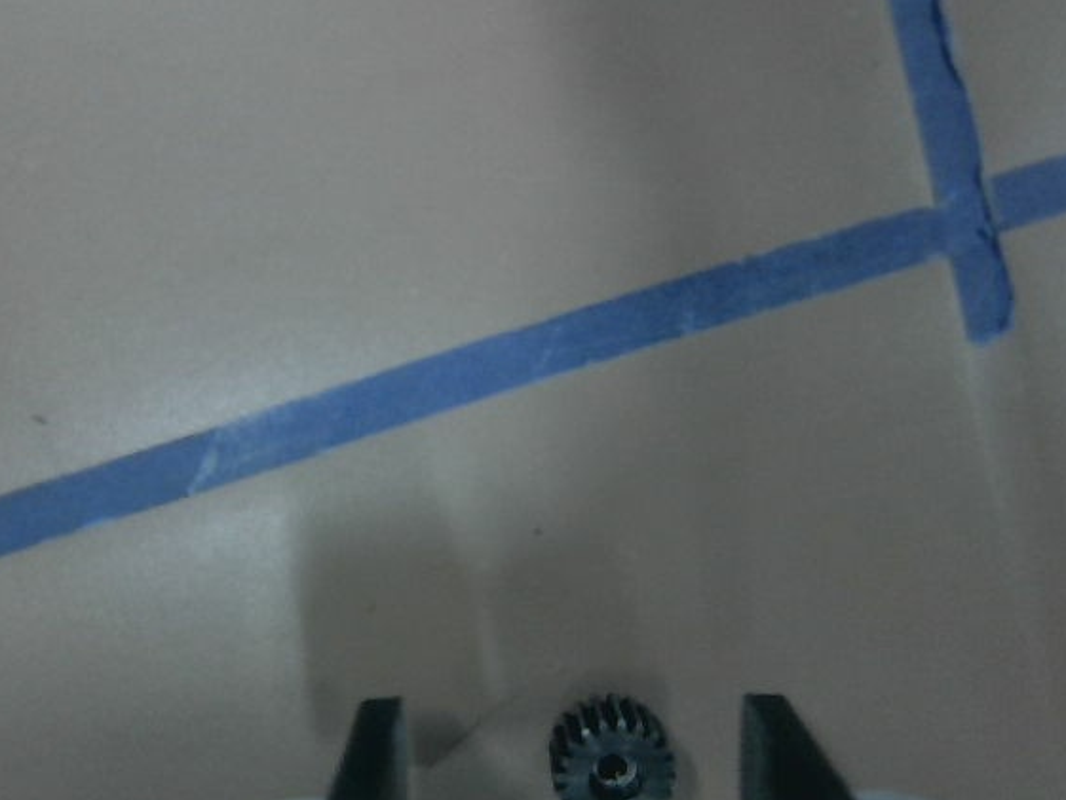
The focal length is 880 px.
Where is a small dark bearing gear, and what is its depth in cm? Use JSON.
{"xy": [609, 755], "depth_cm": 15.9}
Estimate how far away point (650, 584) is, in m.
0.161
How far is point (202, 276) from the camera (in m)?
0.151
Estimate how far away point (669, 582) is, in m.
0.161
